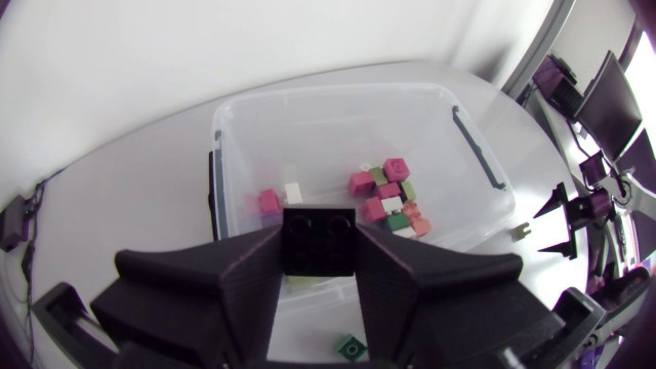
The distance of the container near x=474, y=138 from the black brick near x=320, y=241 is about 24 cm.
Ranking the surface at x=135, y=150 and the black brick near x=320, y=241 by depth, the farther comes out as the surface at x=135, y=150.
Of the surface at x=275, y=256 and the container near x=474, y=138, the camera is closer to the surface at x=275, y=256.
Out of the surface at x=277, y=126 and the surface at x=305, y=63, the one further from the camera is the surface at x=305, y=63.
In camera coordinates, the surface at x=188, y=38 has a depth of 32 cm.
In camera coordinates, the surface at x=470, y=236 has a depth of 16 cm.
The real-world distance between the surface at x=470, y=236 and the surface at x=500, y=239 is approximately 31 cm.
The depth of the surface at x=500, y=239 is 34 cm.
